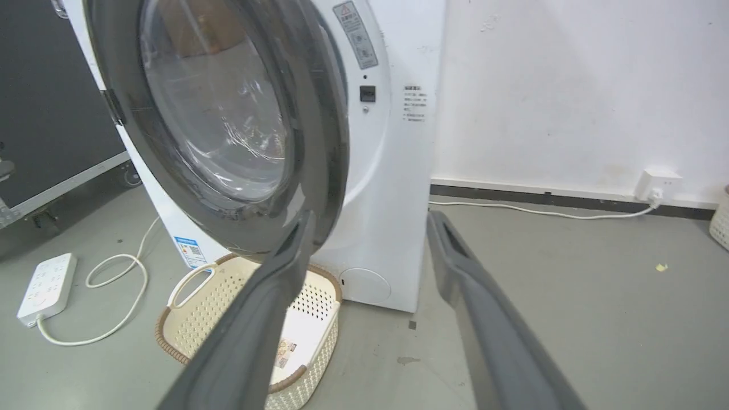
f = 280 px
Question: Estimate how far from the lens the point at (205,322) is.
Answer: Somewhere near 22.4 inches.

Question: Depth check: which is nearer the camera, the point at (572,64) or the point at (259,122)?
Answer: the point at (259,122)

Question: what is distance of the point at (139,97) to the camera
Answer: The camera is 18.1 inches from the point at (139,97).

